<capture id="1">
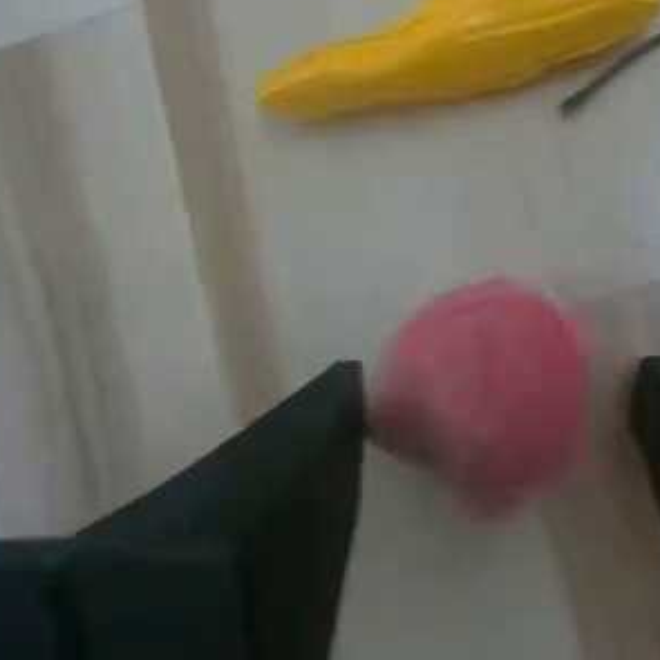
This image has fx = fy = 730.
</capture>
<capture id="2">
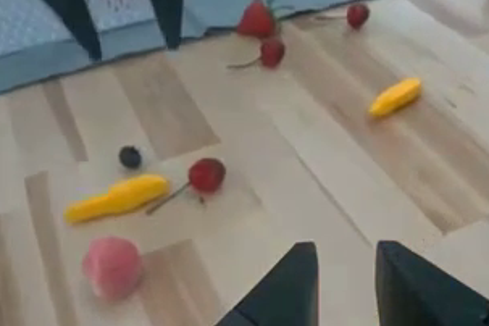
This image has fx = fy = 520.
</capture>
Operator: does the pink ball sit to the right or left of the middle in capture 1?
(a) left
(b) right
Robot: (b)
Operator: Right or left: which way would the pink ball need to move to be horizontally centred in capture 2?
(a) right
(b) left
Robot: (a)
